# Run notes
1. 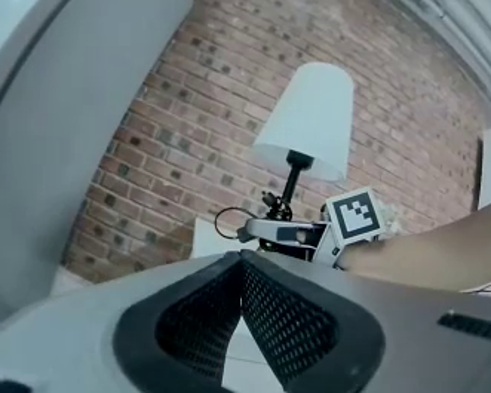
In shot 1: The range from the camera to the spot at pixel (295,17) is 84 cm.
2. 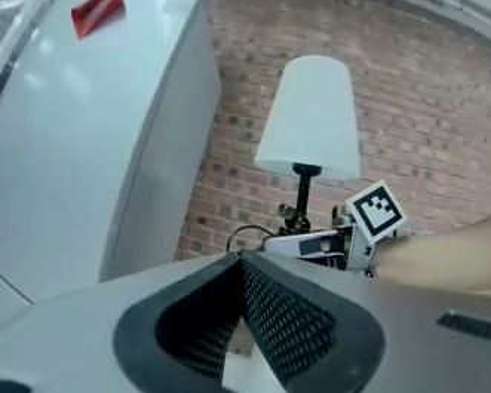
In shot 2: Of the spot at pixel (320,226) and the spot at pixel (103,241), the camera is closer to the spot at pixel (103,241).
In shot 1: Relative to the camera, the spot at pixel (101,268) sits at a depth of 74 cm.
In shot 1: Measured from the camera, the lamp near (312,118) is 29 cm away.
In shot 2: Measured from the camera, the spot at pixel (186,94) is 55 cm away.
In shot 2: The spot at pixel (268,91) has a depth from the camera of 98 cm.
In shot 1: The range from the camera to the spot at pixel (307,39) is 86 cm.
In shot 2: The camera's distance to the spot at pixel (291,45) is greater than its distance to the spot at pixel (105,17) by 61 cm.
